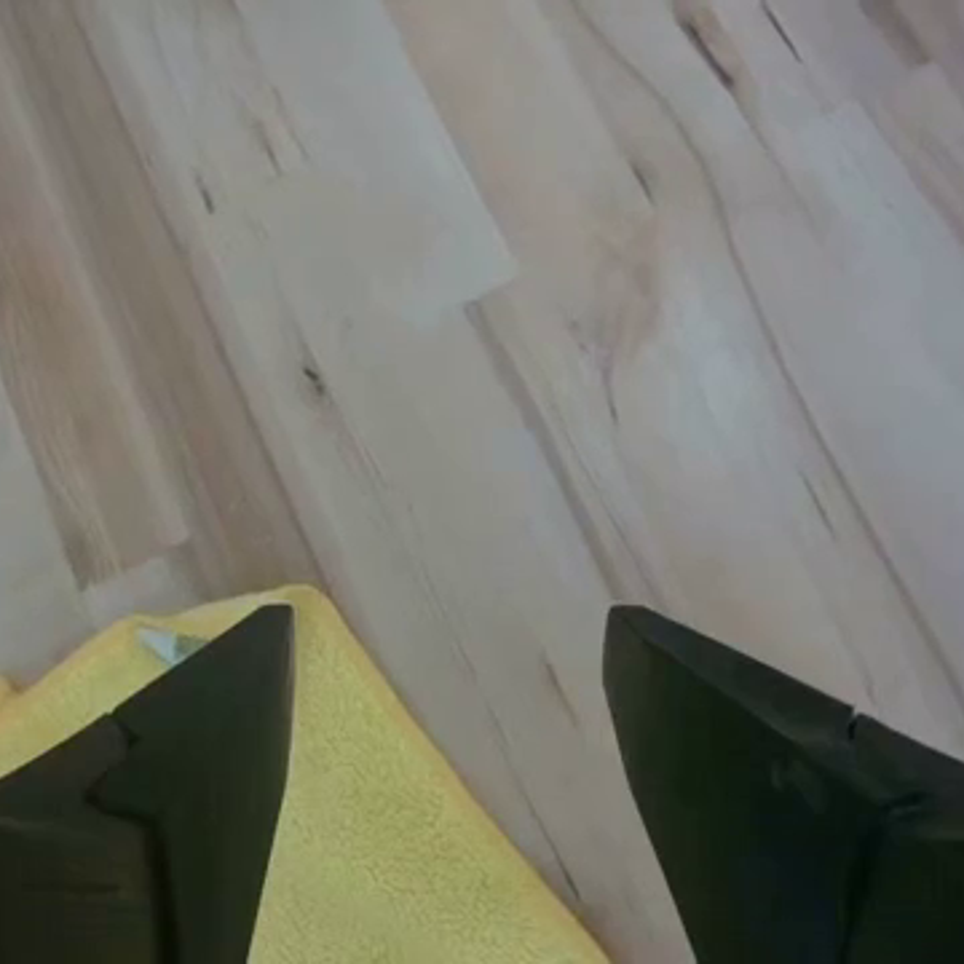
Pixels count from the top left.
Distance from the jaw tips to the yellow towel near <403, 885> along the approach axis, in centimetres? 10.1 centimetres more.
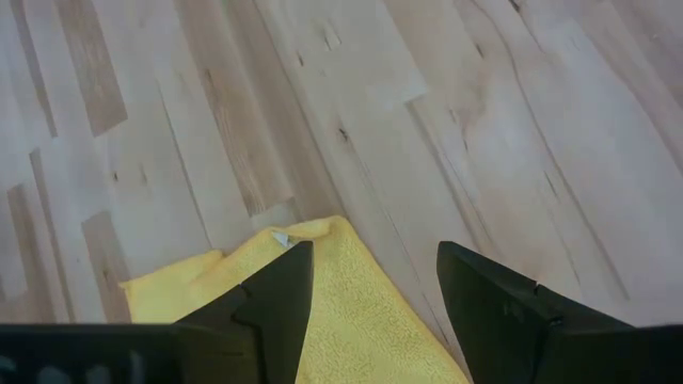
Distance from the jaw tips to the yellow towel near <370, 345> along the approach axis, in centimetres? 10.3 centimetres more.
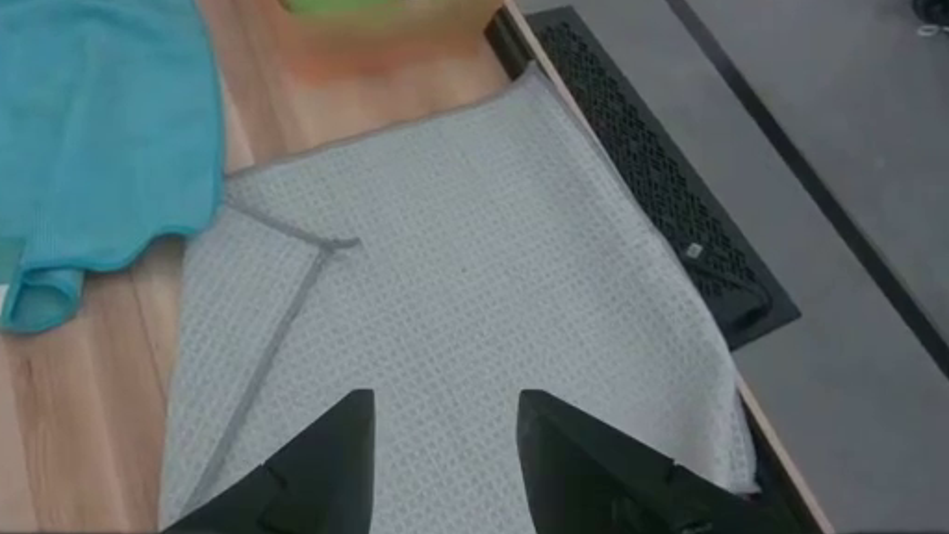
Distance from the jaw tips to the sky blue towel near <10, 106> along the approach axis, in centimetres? 33.8 centimetres more.
